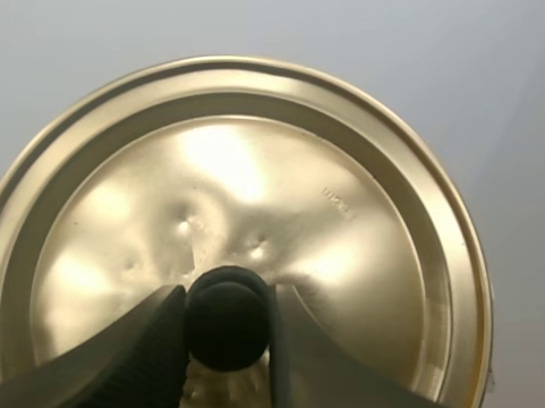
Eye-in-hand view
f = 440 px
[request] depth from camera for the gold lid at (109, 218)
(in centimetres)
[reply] 14.7 cm
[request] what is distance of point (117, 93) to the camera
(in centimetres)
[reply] 14.2 cm
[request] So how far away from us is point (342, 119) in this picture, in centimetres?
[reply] 14.4 cm
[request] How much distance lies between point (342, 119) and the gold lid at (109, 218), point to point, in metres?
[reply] 0.084 m
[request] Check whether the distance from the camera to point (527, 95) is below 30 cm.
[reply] nope
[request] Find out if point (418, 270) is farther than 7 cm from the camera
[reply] yep
